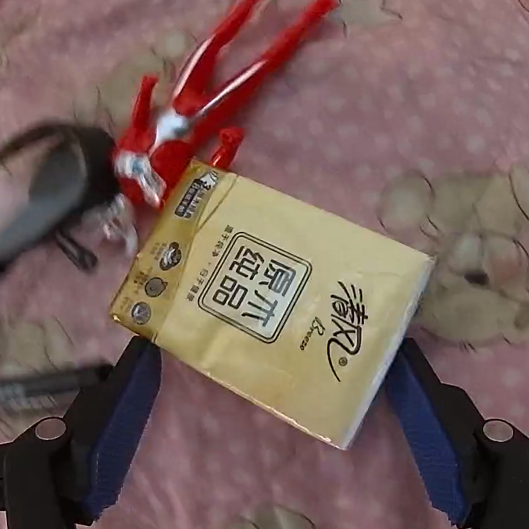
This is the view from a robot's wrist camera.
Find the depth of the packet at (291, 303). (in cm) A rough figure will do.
The depth is 11 centimetres.
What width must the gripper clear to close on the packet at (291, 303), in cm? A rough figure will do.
Close to 5 centimetres.
